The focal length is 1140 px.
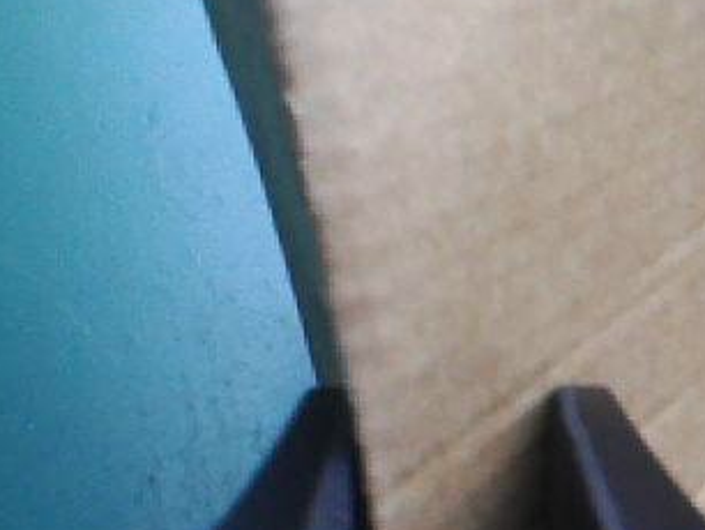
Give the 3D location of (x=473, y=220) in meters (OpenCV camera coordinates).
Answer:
(0.011, -0.004, 0.100)

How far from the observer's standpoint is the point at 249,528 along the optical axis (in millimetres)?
91

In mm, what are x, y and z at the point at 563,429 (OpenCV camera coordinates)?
(20, 15, 106)

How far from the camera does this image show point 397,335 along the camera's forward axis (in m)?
0.097

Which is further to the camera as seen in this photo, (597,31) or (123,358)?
(123,358)

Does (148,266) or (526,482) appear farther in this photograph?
(148,266)

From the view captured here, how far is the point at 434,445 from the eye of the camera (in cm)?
10.4

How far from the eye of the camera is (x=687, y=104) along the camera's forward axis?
124mm

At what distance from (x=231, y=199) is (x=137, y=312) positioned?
54mm

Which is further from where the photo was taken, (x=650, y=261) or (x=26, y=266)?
(x=26, y=266)

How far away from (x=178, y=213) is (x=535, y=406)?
13.09 inches

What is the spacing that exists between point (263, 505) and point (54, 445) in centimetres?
33.1

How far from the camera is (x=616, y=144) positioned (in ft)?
0.376

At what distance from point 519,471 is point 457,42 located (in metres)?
0.045

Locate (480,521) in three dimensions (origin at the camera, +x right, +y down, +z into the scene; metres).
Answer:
(0.012, 0.025, 0.112)

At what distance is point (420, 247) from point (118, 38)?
384mm

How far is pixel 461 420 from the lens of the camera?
0.106 meters

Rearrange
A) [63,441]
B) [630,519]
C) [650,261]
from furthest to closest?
[63,441] > [650,261] > [630,519]

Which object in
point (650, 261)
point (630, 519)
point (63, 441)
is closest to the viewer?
point (630, 519)

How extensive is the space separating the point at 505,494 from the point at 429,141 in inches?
1.56

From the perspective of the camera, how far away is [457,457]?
0.107 m

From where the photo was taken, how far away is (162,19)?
459 mm

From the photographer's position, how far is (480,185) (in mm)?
100
